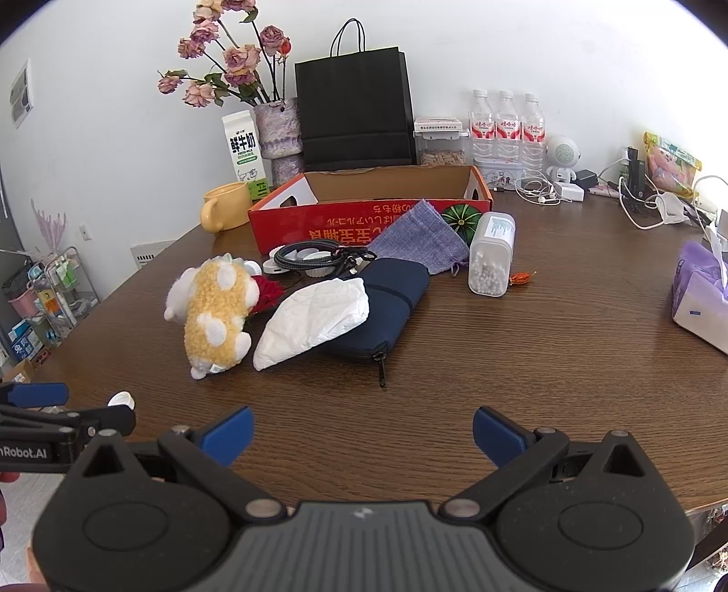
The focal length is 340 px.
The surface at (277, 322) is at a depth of 297 millimeters.
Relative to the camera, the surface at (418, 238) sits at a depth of 398 millimeters.
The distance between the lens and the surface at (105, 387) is 285 millimeters.
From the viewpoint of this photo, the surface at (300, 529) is 49 millimeters away.
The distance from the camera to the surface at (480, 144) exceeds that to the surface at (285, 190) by 126 millimeters.
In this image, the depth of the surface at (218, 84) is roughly 617 millimeters.
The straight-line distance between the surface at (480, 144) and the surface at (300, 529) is 813 millimeters.
